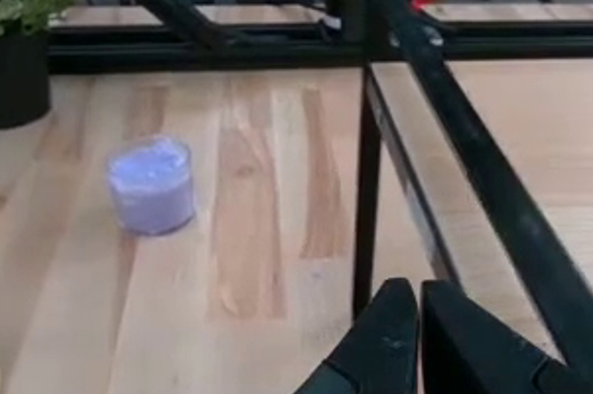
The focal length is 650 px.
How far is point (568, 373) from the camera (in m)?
0.074
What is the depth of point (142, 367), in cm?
31.4
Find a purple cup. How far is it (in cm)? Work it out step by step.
Location: (146, 170)
Edge pixels: (110, 190), (192, 182)
Size in the image = sqrt((192 - 110)^2 + (190 - 182)^2) = 82 px
Actual size: about 4.8 cm
Distance = focal length * actual size / size in the image = 650 * 4.8 / 82 = 38.0 cm
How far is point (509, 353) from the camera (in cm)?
7.8
